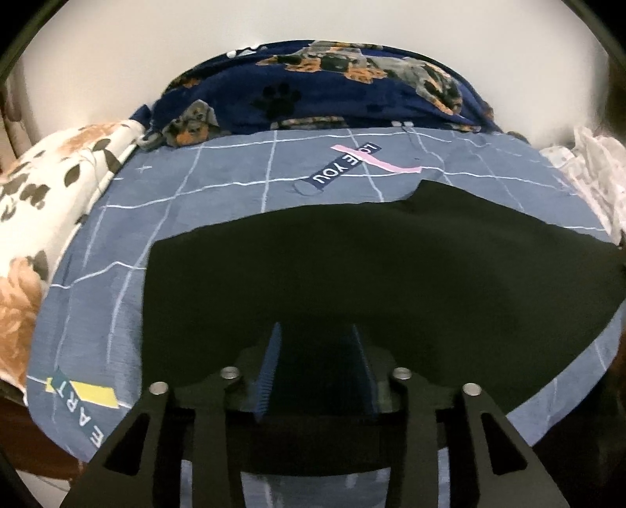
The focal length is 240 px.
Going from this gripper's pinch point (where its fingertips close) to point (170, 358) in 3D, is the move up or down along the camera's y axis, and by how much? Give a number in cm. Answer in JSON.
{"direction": "down", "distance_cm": 2.1}

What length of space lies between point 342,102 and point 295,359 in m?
0.40

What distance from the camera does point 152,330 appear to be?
12.5 centimetres

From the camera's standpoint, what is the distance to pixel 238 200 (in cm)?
25.1

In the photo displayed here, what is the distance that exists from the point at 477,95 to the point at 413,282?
71.2 cm

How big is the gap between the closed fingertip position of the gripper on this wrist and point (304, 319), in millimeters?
11

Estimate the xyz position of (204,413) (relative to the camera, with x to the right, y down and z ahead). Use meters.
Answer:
(-0.032, 0.044, 0.056)

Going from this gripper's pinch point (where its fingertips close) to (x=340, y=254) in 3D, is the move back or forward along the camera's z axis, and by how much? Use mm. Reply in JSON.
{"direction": "forward", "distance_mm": 31}

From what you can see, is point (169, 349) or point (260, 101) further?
point (260, 101)

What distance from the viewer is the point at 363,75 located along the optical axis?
32.3cm

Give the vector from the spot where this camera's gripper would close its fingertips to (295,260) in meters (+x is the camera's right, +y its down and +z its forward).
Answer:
(-0.012, -0.038, 0.027)

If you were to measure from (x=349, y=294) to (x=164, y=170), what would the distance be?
352mm

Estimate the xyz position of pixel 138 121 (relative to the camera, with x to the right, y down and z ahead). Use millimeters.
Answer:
(-423, -346, 385)

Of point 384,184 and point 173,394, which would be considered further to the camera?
point 384,184

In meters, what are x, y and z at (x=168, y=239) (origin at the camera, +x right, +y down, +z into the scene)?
(-0.114, -0.020, 0.163)

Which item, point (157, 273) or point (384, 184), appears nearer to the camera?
point (157, 273)

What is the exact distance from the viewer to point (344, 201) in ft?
0.82

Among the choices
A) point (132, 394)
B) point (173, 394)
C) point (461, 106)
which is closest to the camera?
point (173, 394)

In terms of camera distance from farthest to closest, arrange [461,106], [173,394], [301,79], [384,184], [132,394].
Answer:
[461,106]
[301,79]
[384,184]
[132,394]
[173,394]

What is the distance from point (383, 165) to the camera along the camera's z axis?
0.29m

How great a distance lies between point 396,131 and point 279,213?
12.73 inches

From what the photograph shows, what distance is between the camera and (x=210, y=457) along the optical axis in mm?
40

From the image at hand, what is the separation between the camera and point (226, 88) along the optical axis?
1.042 feet

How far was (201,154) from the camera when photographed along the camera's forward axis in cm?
32.7

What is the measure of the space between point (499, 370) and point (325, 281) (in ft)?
0.46

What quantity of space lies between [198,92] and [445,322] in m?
0.52

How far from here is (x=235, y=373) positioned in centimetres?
7.7
